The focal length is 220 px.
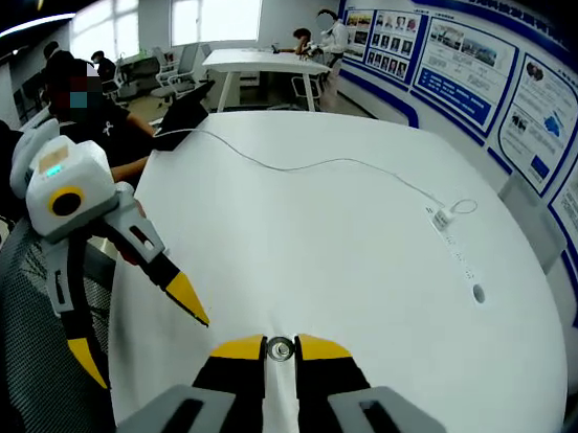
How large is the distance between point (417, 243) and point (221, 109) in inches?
72.40

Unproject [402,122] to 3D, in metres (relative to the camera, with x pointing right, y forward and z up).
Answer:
(1.436, 2.353, 1.204)

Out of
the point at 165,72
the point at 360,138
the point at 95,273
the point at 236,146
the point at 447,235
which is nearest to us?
the point at 95,273

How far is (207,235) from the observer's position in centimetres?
30.5

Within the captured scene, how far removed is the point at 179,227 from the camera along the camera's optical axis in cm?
30.7

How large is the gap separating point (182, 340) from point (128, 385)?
99 millimetres

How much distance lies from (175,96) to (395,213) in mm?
2506

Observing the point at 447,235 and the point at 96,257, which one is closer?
the point at 96,257

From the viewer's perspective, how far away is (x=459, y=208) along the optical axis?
45.8 centimetres

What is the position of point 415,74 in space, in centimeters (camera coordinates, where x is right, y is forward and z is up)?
(150.5, 190.7, 171.6)

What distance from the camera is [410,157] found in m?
0.588

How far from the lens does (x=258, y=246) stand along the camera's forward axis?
1.000 feet

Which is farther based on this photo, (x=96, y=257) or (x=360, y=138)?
(x=360, y=138)

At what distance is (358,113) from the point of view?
2941 millimetres

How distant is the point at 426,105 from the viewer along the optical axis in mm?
1911

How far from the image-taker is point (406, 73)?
2027mm

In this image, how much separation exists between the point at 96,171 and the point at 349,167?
18.17 inches

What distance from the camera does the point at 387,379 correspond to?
19.3cm

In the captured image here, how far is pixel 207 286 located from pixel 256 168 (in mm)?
253

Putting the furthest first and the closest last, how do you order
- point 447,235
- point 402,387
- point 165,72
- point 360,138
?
point 165,72 → point 360,138 → point 447,235 → point 402,387

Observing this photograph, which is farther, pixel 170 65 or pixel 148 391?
pixel 170 65

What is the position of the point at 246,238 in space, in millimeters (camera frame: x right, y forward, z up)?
(-60, 310, -32)

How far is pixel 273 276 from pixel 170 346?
0.520ft
